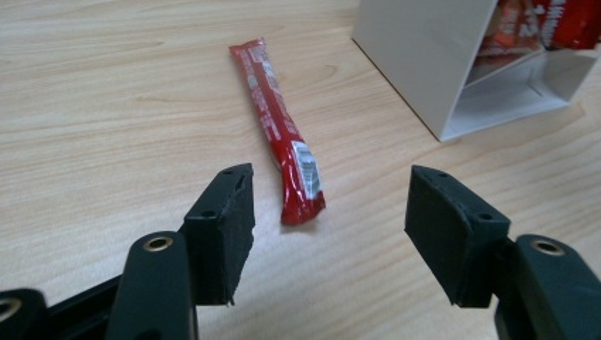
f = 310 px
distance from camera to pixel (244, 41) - 242 mm
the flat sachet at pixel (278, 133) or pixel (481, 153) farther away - Pixel (481, 153)
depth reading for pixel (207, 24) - 249 mm
